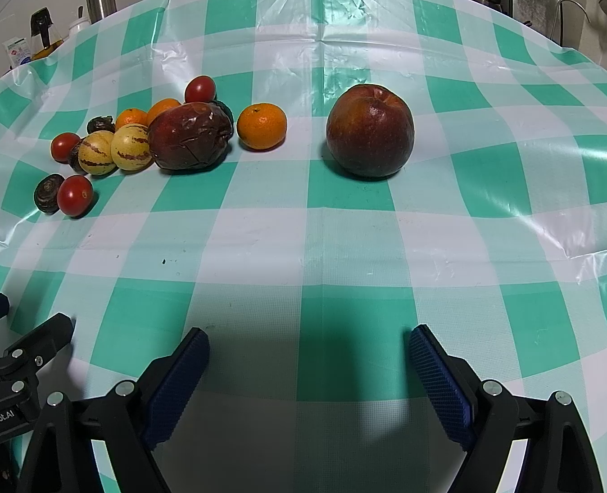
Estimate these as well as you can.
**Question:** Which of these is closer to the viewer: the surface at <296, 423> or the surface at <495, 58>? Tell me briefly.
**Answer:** Going with the surface at <296, 423>.

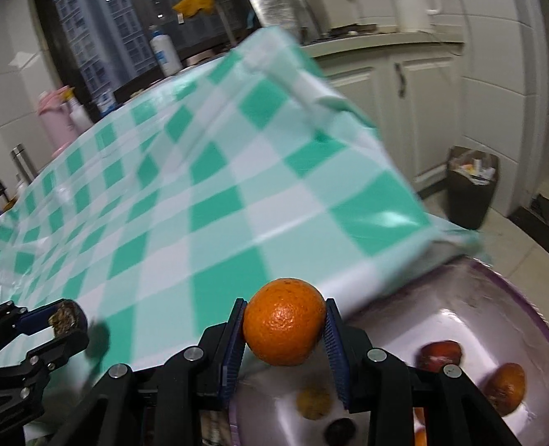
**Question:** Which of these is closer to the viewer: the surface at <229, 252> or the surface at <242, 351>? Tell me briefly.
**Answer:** Going with the surface at <242, 351>.

